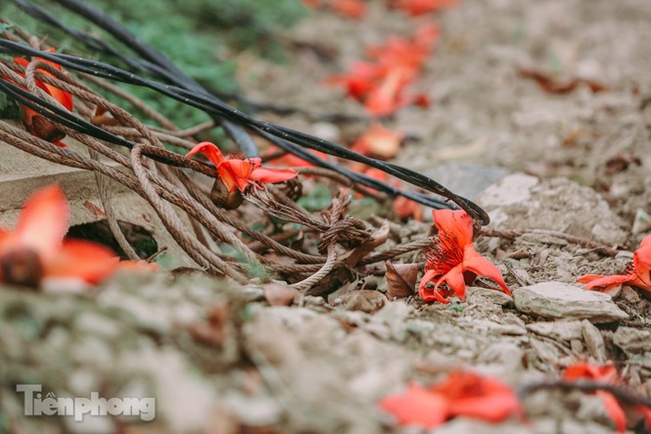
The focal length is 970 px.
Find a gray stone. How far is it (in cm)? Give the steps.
Position in the image: (552, 208)
Endpoints: (480, 194), (625, 224)
Apparent span = √((625 - 480)² + (224 - 194)²) = 148 px
Physical span ≈ 17.5 cm
Distance from the camera = focal length × physical span / apparent span = 970 × 17.5 / 148 = 114.7 cm
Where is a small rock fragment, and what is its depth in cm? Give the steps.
Position in the image: (566, 302)
Endpoints: (513, 294), (627, 315)
Apparent span = √((627 - 513)² + (315 - 294)²) = 116 px
Physical span ≈ 11.0 cm
Distance from the camera = focal length × physical span / apparent span = 970 × 11.0 / 116 = 92.0 cm
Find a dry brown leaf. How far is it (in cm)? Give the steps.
Position in the image: (560, 84)
Endpoints: (520, 74), (607, 90)
Apparent span = √((607 - 520)² + (90 - 74)²) = 88 px
Physical span ≈ 15.1 cm
Distance from the camera = focal length × physical span / apparent span = 970 × 15.1 / 88 = 166.4 cm
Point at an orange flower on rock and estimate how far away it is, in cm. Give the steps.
Position in the image: (453, 401)
Endpoints: (381, 407), (516, 397)
Apparent span = √((516 - 381)² + (407 - 397)²) = 135 px
Physical span ≈ 9.9 cm
Distance from the camera = focal length × physical span / apparent span = 970 × 9.9 / 135 = 71.1 cm
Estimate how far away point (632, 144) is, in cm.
129.8
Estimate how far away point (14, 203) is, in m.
0.93
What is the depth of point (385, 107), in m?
1.72
